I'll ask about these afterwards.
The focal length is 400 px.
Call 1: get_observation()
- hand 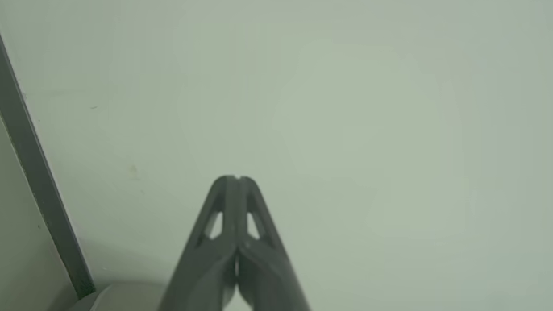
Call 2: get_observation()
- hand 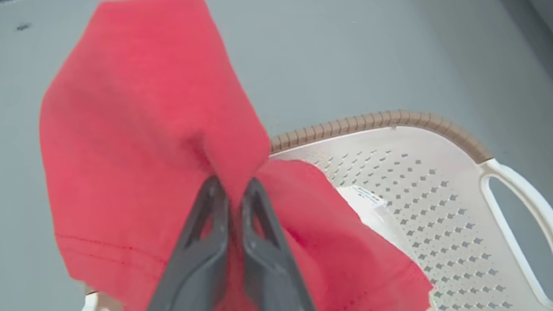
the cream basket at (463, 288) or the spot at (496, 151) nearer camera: the cream basket at (463, 288)
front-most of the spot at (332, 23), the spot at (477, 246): the spot at (477, 246)
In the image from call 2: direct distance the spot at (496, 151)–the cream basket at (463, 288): 206 millimeters
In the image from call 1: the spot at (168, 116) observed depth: 643 millimeters
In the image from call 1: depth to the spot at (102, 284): 814 millimeters
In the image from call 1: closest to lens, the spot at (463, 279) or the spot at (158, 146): the spot at (158, 146)
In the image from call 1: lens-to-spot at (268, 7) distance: 572 millimeters
